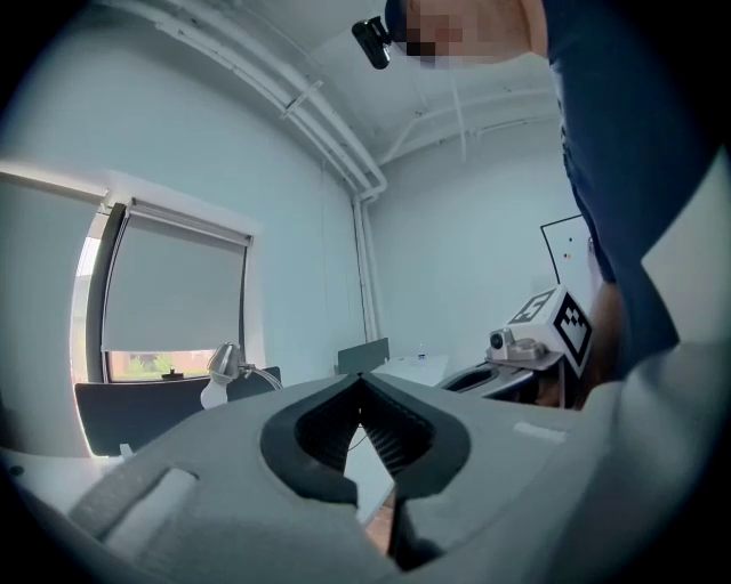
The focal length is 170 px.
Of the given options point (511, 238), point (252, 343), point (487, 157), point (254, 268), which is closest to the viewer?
point (252, 343)

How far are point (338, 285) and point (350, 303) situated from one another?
21.2cm

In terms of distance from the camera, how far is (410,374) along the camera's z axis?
1187 millimetres

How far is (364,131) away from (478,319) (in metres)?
2.648

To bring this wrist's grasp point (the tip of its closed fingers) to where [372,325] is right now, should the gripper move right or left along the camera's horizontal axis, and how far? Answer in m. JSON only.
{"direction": "right", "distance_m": 0.074}

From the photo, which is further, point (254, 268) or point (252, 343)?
point (254, 268)

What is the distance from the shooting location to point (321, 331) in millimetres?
1173

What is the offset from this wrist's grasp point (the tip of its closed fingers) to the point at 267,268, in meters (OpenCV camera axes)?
(-0.553, -0.177, 0.785)

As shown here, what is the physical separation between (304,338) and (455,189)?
2226 millimetres

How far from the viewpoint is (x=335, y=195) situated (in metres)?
1.726

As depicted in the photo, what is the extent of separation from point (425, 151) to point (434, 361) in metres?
2.724

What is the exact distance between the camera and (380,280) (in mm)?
1989

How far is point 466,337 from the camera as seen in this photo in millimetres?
1523

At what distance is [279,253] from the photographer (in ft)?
3.222

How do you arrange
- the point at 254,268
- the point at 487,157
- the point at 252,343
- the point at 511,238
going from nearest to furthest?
the point at 252,343
the point at 254,268
the point at 511,238
the point at 487,157

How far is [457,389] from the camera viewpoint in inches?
6.33

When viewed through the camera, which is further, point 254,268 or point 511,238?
point 511,238

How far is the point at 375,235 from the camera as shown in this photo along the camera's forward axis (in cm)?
211.8

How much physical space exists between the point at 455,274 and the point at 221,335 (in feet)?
6.475

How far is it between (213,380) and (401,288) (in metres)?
1.792

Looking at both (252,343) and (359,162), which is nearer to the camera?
(252,343)

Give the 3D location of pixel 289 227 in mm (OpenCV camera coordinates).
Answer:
(-517, -435, 1095)

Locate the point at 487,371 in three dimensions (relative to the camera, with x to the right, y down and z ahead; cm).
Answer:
(12.9, 8.6, 15.0)

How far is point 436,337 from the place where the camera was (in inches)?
64.82

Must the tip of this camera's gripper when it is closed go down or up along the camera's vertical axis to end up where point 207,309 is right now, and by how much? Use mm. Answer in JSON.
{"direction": "down", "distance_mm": 47}

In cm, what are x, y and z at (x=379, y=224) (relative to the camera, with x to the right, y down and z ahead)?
(19.4, -85.1, 211.7)

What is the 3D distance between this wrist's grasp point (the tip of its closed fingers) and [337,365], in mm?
1250
